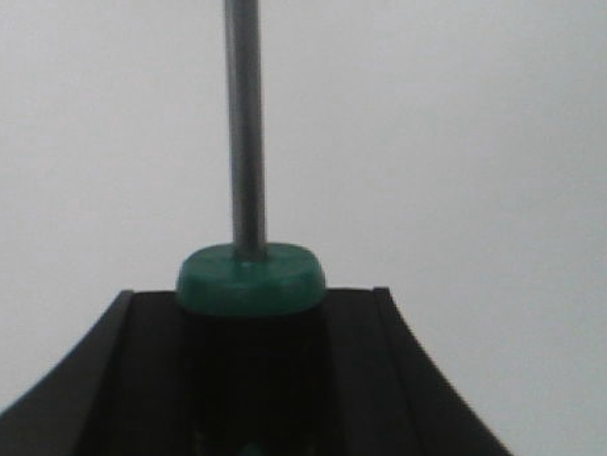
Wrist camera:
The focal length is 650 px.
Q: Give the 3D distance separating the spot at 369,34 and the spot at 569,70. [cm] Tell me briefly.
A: About 8.8 centimeters apart.
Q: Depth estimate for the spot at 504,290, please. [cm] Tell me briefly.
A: Roughly 27.3 centimeters.
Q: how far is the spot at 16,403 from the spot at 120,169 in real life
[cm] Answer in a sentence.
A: I'd say 17.2 centimeters.
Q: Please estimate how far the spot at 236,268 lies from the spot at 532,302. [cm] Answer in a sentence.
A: It comes to 20.2 centimeters.
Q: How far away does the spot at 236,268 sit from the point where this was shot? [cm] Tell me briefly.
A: Around 10.4 centimeters.
